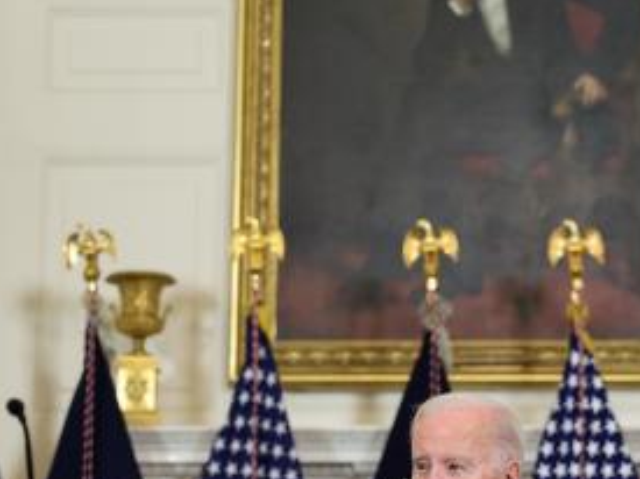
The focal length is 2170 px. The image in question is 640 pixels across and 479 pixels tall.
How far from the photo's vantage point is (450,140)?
725 centimetres

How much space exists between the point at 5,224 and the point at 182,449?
1.04 metres

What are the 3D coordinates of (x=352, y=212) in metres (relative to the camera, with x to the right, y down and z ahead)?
(0.11, -0.09, 7.24)

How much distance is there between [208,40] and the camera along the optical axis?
7.42 m

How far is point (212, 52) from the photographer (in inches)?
292

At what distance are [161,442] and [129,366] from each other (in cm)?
28

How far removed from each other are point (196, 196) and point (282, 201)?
292mm

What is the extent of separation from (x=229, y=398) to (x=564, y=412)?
3.90ft

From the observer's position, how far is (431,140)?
7259 millimetres

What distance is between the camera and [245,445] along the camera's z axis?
670cm

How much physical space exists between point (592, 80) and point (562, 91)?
0.11 metres

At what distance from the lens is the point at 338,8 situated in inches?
290

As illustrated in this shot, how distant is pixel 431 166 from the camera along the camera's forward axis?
7245 millimetres

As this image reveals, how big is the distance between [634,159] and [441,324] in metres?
0.94

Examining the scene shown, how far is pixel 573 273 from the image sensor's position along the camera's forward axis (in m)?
6.76

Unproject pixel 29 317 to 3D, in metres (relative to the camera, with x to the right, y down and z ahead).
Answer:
(-0.96, 0.26, 7.27)

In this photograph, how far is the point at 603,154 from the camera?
283 inches

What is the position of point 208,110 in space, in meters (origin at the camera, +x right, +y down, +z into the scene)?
(-0.38, -0.44, 7.37)
